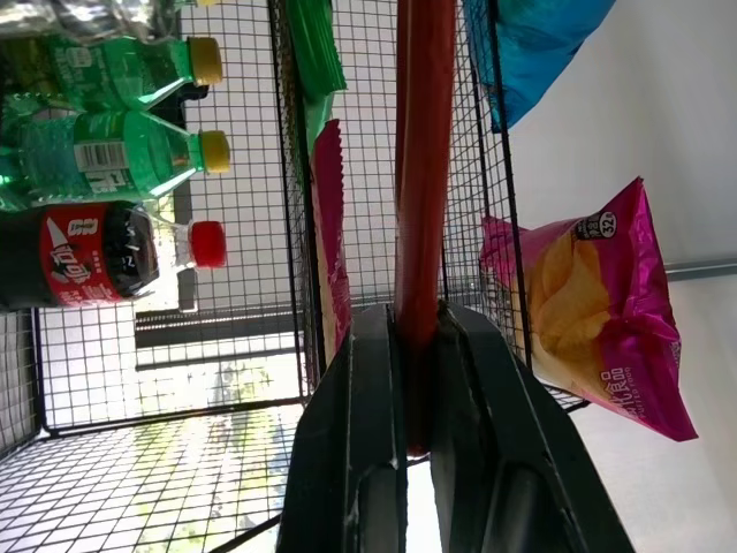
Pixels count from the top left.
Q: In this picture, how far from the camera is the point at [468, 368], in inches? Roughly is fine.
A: around 3 in
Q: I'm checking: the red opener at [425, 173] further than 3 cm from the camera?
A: yes
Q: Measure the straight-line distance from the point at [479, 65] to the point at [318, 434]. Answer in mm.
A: around 297 mm
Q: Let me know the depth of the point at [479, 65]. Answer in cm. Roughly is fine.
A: around 30 cm
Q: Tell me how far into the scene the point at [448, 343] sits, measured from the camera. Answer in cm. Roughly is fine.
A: around 8 cm
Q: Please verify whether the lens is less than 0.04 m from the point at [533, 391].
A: no
